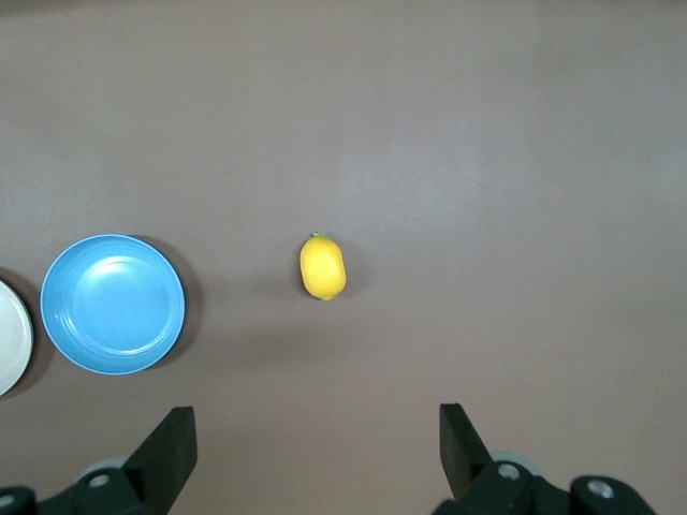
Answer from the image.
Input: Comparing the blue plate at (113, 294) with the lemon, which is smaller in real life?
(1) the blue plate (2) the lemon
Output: 2
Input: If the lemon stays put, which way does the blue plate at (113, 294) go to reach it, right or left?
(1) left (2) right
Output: 2
